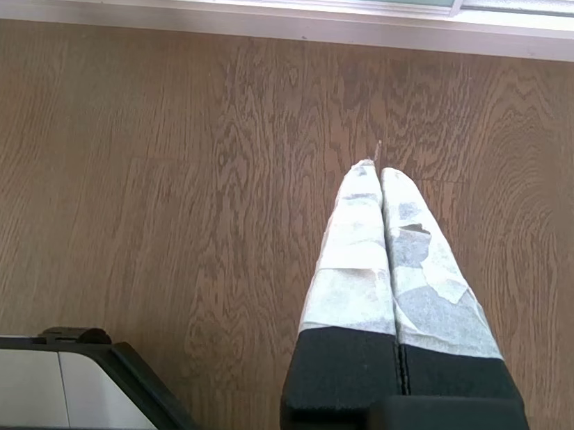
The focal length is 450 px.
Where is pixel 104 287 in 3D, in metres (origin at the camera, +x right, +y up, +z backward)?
(-0.261, -0.104, -0.680)

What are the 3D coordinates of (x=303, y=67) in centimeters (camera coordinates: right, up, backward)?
(2.6, 23.8, -71.8)

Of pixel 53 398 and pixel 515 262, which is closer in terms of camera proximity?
pixel 53 398

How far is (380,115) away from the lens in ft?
2.263

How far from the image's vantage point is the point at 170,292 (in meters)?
0.670

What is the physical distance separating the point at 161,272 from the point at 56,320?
0.159 m

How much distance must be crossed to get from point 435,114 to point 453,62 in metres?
0.096

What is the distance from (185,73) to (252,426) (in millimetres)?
542

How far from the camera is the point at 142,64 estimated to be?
2.448 ft

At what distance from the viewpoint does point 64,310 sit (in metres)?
0.678

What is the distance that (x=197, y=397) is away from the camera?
638 millimetres

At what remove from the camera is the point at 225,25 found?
0.720 m

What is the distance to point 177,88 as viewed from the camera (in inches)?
28.81

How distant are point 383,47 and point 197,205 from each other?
388 mm

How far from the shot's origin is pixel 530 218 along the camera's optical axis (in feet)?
2.105

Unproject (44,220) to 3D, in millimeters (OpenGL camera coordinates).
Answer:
(-360, -8, -708)

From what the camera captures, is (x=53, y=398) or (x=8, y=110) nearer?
(x=53, y=398)

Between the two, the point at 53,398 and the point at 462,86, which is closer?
the point at 53,398

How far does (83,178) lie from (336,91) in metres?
0.410

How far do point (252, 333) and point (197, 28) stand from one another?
48.9 cm

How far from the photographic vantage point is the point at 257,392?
0.634 metres
